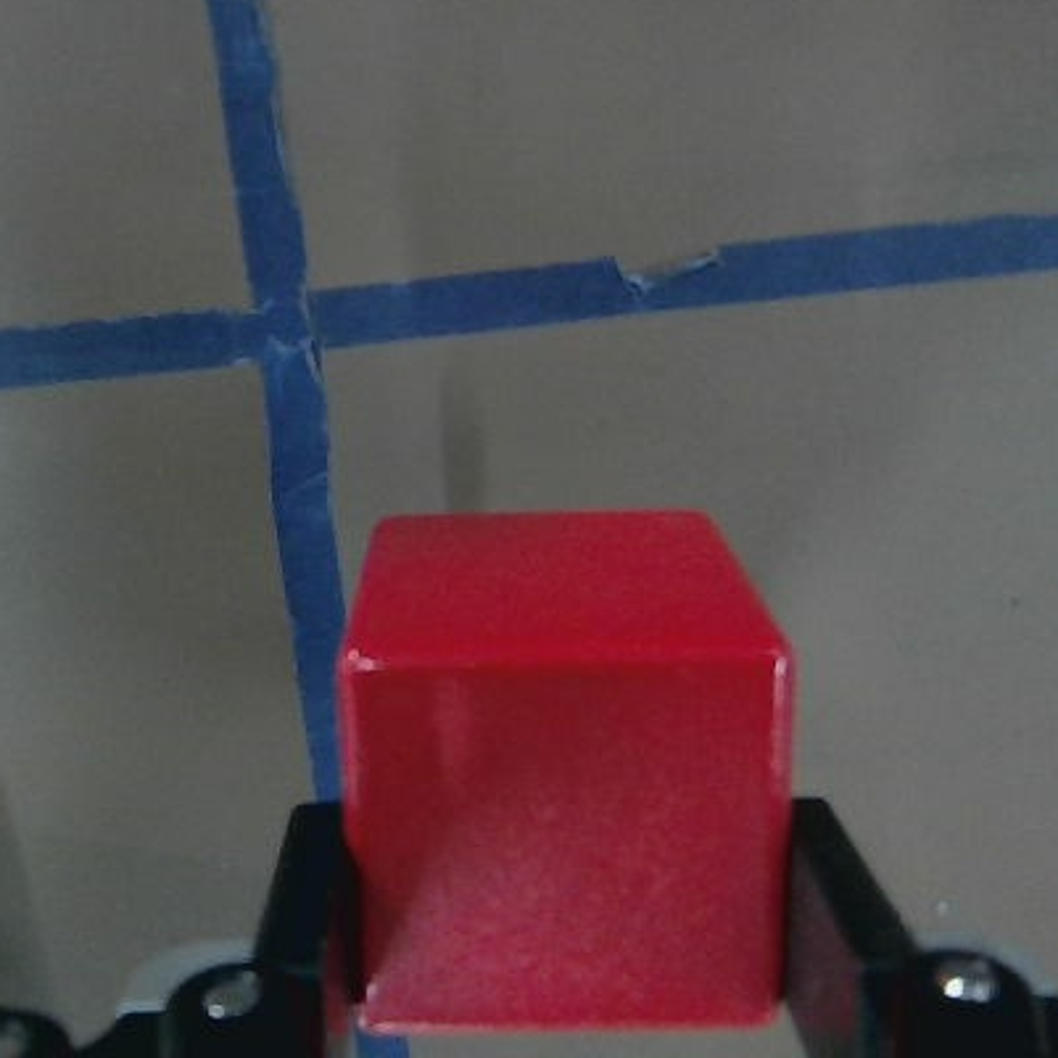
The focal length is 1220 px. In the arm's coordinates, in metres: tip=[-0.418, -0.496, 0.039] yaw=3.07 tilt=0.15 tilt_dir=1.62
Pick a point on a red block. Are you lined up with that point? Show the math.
Red block: at (568, 682)
Where the gripper would land: (555, 868)
Gap right in the picture ≈ 0.000 m
Gap up in the picture ≈ 0.034 m
Picture right, in the arm's axes = (cos(yaw), sin(yaw)) = (cos(3.07), sin(3.07)) = (-0.997, 0.072)
Picture up, in the arm's axes = (-sin(yaw), cos(yaw)) = (-0.072, -0.997)
Move = gap right * picture right + gap up * picture up = 0.000 * (-0.997, 0.072) + 0.034 * (-0.072, -0.997) = (-0.002, -0.034) m
New position = tip + move = (-0.418, -0.496) + (-0.002, -0.034) = (-0.420, -0.530) m
Distance to move = sqrt((-0.002)^2 + (-0.034)^2) = 0.034 m
Lined up (within 0.02 m)? 0.034 >= 0.02, so no
